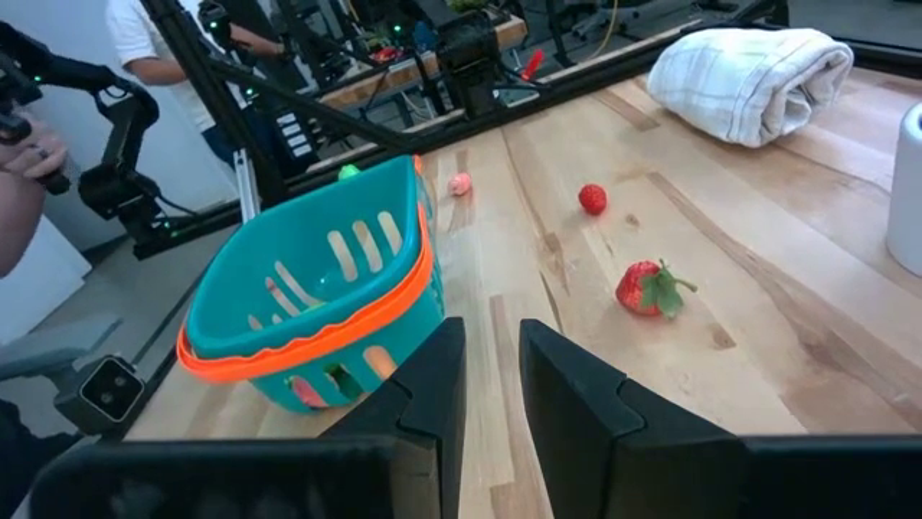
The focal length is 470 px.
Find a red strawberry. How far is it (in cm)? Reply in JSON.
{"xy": [649, 296], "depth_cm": 28.2}
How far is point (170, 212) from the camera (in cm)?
82.9
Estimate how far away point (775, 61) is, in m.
0.371
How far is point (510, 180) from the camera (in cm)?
54.0
